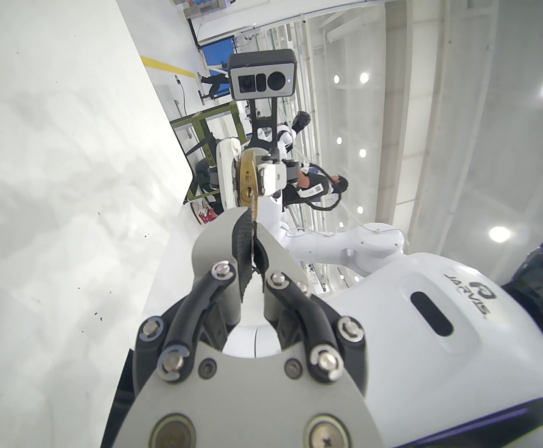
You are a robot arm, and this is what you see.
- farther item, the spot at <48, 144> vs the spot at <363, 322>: The spot at <363, 322>
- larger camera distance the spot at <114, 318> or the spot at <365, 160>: The spot at <365, 160>
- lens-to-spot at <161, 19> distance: 272.9 centimetres
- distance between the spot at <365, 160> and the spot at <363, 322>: 481.3 centimetres
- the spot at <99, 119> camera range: 29.9 centimetres
